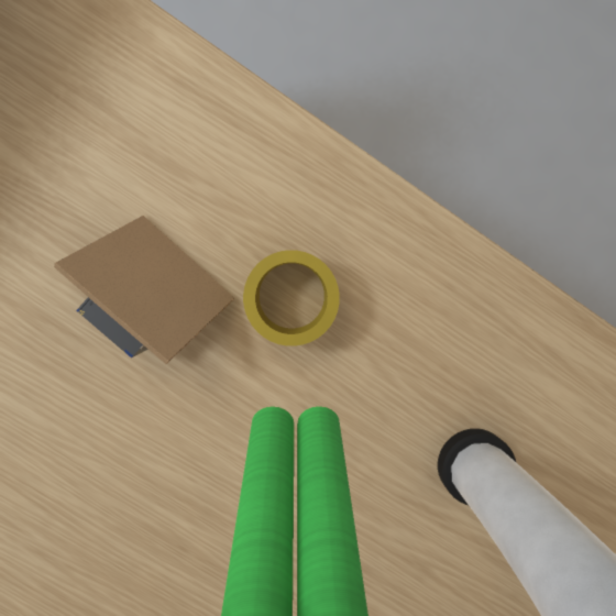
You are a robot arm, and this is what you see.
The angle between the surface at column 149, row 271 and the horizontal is 48°.
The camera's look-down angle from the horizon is 85°.
